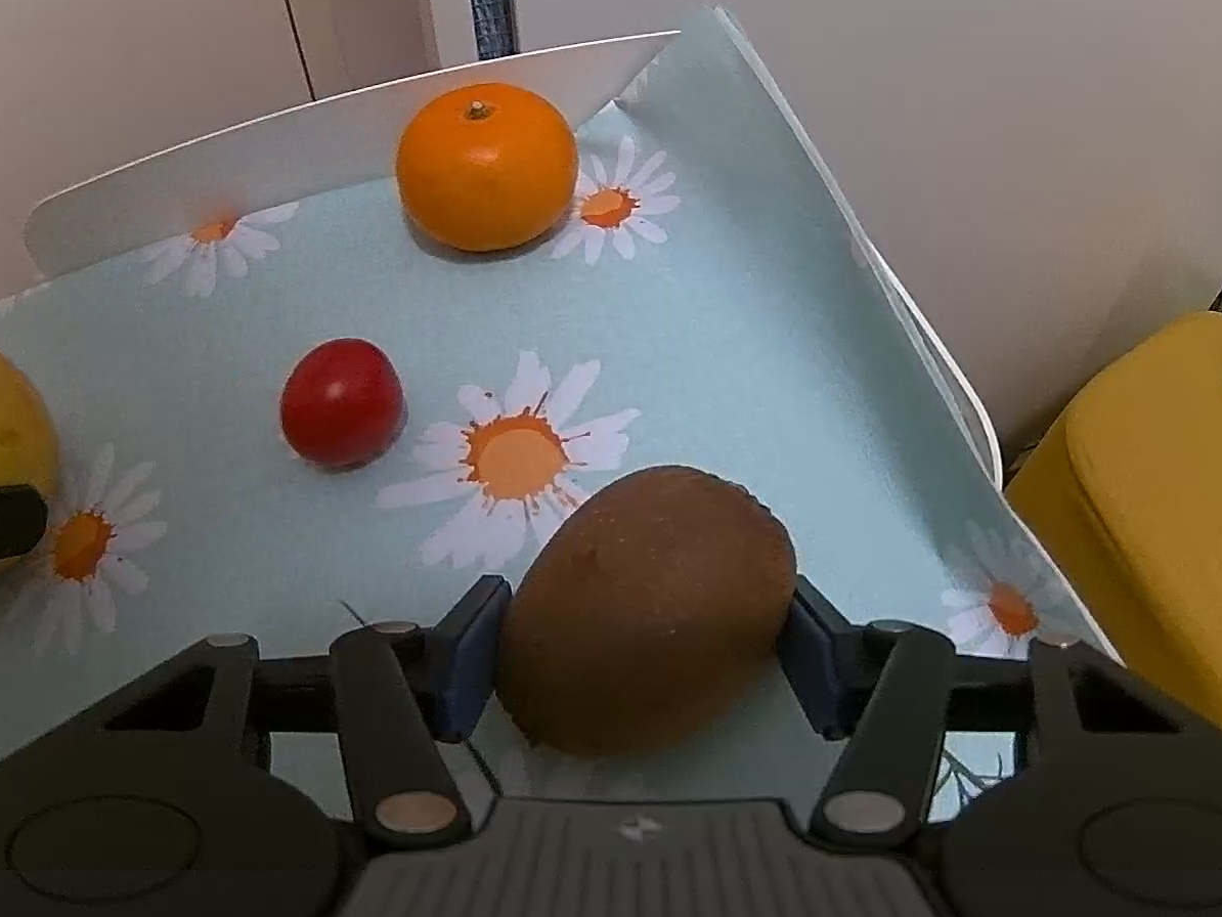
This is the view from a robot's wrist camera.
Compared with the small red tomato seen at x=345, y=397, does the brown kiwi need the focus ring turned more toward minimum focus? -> yes
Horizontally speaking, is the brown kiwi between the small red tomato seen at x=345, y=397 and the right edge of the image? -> yes
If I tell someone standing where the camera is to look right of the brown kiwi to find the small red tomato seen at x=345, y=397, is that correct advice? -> no
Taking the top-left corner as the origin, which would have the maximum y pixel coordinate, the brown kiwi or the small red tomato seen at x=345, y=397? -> the brown kiwi
